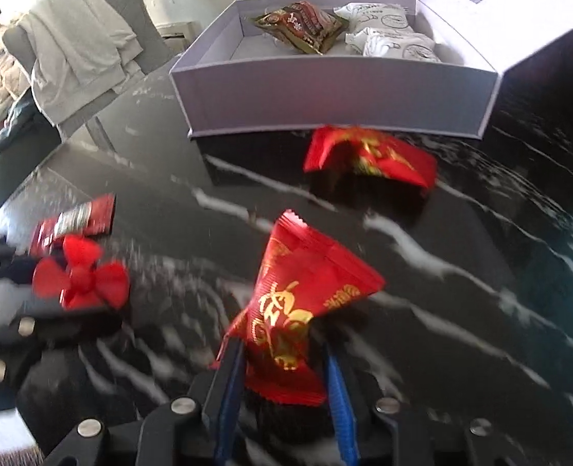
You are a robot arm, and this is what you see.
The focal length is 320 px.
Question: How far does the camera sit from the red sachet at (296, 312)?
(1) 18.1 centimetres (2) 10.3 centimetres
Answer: 2

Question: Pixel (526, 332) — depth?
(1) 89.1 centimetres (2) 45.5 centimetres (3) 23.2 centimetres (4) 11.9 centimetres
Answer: 4

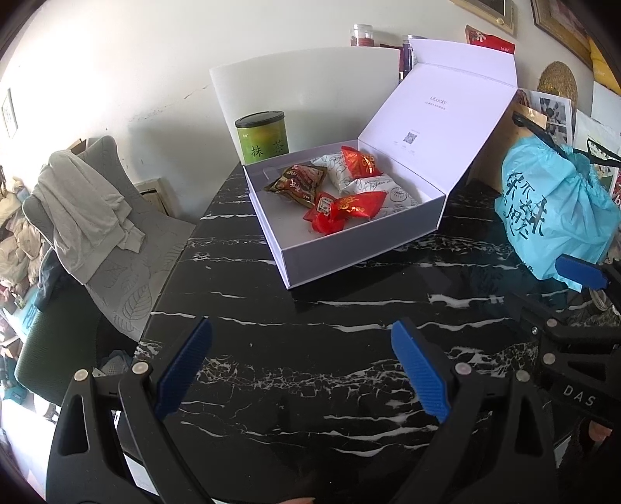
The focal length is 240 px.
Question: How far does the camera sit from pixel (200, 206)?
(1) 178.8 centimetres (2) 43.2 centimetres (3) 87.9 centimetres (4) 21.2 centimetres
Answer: 3

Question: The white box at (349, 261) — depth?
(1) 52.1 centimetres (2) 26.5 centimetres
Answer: 2

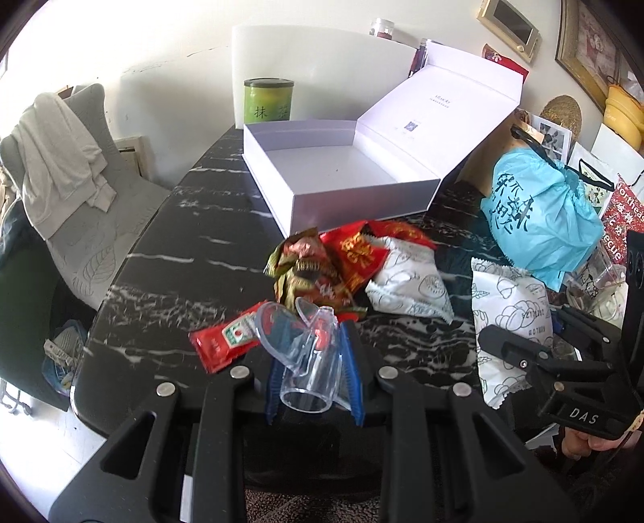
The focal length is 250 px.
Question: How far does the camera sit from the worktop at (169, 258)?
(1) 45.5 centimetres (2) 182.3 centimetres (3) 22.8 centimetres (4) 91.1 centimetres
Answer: 3

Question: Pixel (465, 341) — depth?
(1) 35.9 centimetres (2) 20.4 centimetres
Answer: 2

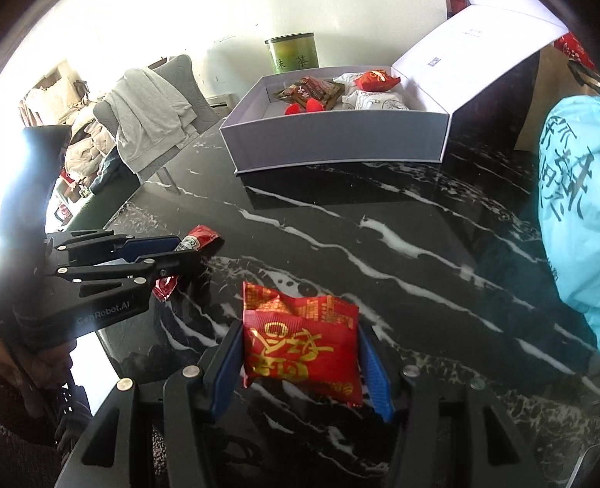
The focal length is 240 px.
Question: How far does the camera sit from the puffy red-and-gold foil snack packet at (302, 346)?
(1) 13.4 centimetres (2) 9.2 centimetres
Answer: 2

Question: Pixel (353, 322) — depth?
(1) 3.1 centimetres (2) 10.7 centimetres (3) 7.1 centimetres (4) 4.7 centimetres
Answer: 2

